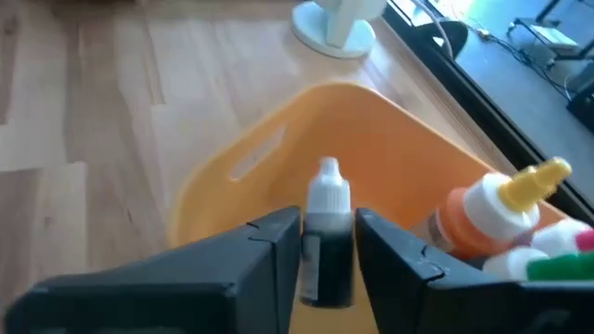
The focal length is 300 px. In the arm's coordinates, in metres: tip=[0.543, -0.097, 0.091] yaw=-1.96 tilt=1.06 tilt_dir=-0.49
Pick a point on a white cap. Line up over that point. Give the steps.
White cap: pixel (329, 198)
Going straight down, the gripper lands at: (331, 218)
Gap right in the image ≈ -0.004 m
Gap up in the image ≈ 0.001 m
Image right, in the arm's axes = (cos(yaw), sin(yaw)) = (cos(-1.96), sin(-1.96)) = (-0.379, -0.925)
Image up, in the arm's axes = (-sin(yaw), cos(yaw)) = (0.925, -0.379)
Move = gap right * image right + gap up * image up = -0.004 * (-0.379, -0.925) + 0.001 * (0.925, -0.379) = (0.002, 0.003) m
Target = tip + move = (0.543, -0.097) + (0.002, 0.003) = (0.545, -0.094) m
Distance to move = sqrt(0.002^2 + 0.003^2) = 0.004 m
Already lined up (within 0.02 m)? 0.004 < 0.02, so yes
